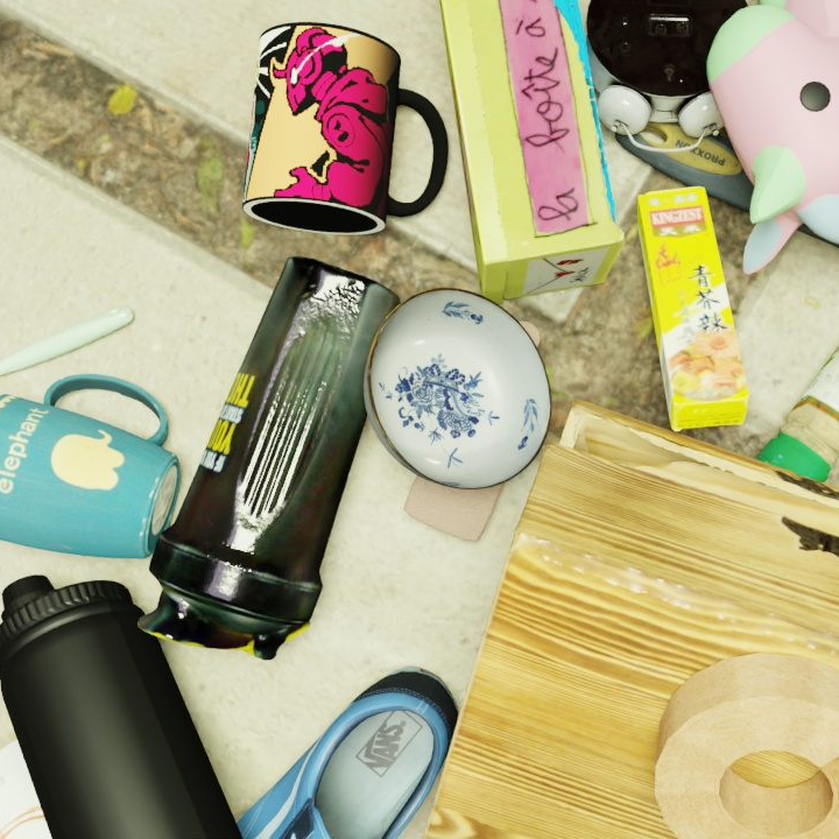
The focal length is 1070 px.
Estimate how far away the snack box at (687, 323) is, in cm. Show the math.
Edge pixels: (673, 189), (711, 427)
True size across the line of sight ≈ 13.5 cm
Apparent size = √((711 − 673)² + (427 − 189)²) = 241 px
Depth = focal length × true size ÷ apparent size = 1070 × 13.5 ÷ 241 = 59.9 cm
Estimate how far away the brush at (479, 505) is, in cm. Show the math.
Edge pixels: (527, 321), (439, 530)
True size across the line of sight ≈ 13.6 cm
Apparent size = √((527 − 439)² + (530 − 321)²) = 227 px
Depth = focal length × true size ÷ apparent size = 1070 × 13.6 ÷ 227 = 64.1 cm
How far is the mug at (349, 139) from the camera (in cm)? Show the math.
Edge pixels: (342, 26), (342, 234)
True size across the line of sight ≈ 12.1 cm
Apparent size = 234 − 26 = 208 px
Depth = focal length × true size ÷ apparent size = 1070 × 12.1 ÷ 208 = 62.2 cm
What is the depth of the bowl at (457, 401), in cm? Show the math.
Edge pixels: (457, 288), (457, 489)
True size across the line of sight ≈ 11.3 cm
Apparent size = 489 − 288 = 201 px
Depth = focal length × true size ÷ apparent size = 1070 × 11.3 ÷ 201 = 60.2 cm
